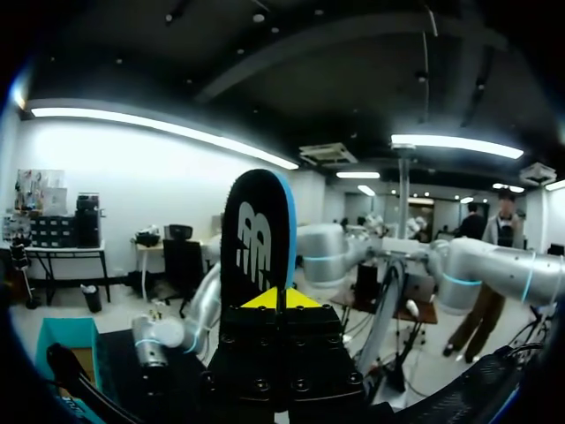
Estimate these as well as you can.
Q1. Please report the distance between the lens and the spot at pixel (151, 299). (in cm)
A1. 189.7 cm.

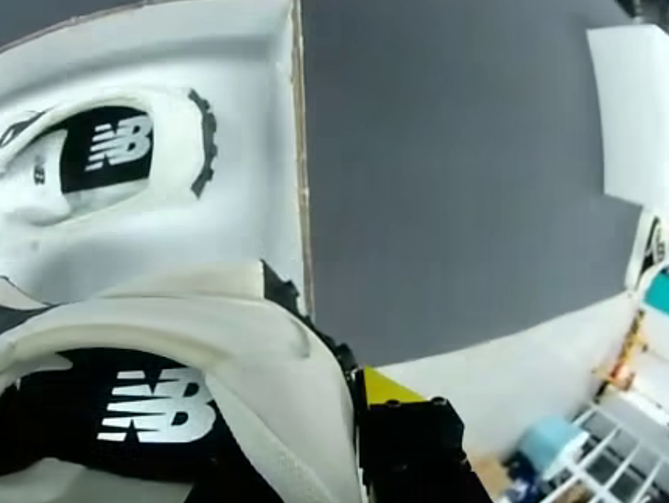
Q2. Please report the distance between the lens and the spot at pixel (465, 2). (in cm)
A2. 26.7 cm.

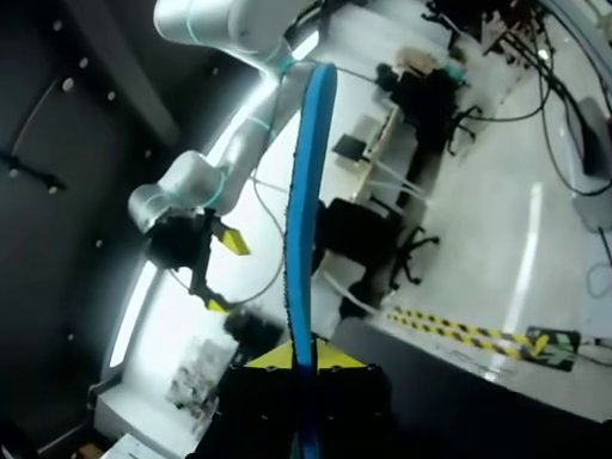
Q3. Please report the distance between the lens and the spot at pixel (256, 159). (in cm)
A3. 58.1 cm.

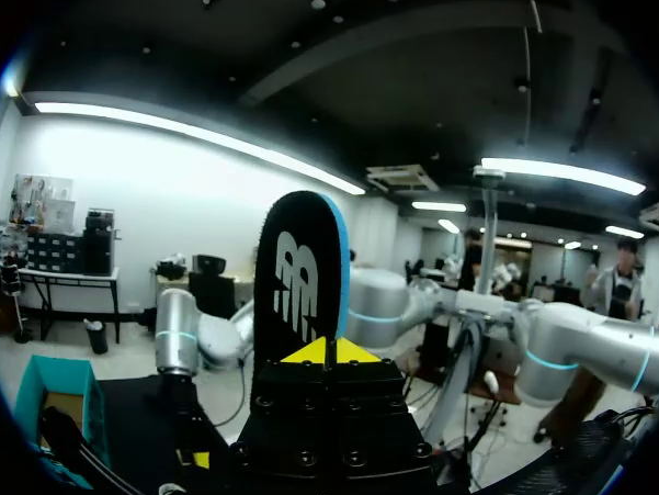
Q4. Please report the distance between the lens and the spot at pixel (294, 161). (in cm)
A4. 322.4 cm.

